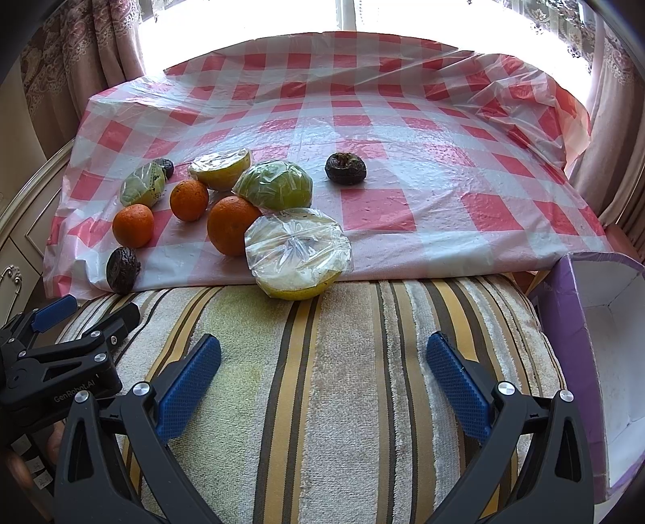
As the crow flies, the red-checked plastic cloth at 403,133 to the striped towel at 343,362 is 0.31 meters.
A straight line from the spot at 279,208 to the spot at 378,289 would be 0.08 meters long.
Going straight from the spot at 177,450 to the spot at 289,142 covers 0.32 meters.
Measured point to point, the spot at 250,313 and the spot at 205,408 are 0.06 meters apart.
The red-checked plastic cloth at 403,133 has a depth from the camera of 0.29 meters.
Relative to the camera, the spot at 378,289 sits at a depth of 0.15 meters.
